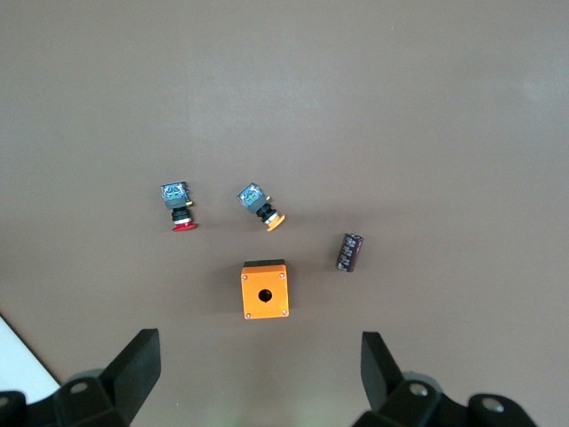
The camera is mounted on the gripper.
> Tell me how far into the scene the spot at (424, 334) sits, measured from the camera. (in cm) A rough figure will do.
64
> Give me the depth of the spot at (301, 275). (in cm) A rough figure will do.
61
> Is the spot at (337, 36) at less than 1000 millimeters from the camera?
yes
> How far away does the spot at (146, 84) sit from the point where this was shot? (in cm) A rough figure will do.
54
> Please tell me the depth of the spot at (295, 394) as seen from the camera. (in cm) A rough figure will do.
66
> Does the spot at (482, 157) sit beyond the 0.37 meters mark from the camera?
yes
